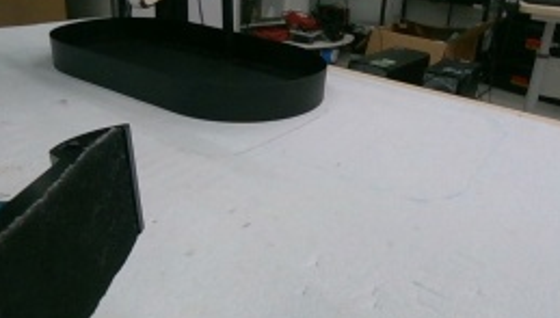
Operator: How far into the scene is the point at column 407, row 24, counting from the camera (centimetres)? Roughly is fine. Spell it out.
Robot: two hundred ninety-two centimetres
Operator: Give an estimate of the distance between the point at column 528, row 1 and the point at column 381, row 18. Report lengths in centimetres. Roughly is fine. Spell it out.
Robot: two hundred six centimetres
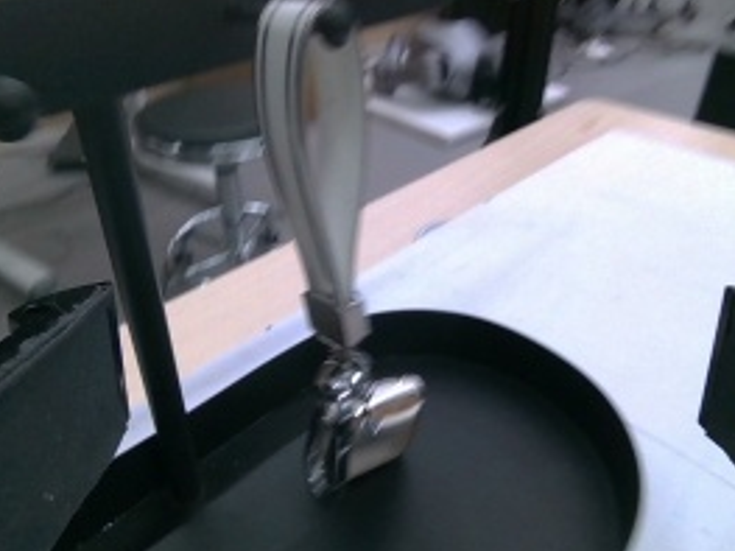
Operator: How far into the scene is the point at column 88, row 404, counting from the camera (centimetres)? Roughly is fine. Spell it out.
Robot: eight centimetres
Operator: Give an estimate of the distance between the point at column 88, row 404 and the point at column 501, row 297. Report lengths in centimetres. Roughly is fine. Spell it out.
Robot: thirty centimetres
